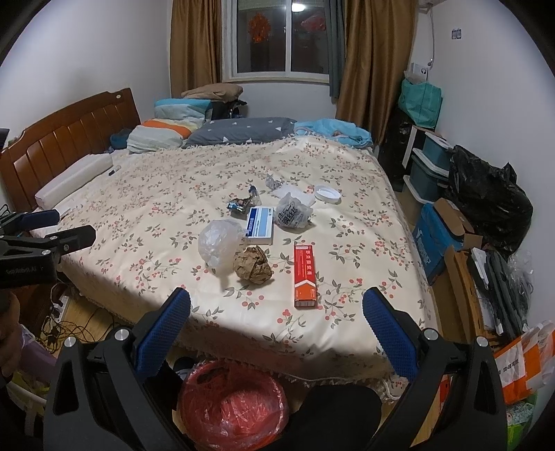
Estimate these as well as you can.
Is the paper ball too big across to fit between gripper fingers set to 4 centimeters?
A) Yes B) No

A) Yes

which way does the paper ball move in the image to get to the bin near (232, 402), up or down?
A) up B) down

B) down

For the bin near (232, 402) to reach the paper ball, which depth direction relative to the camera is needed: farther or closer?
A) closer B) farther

A) closer

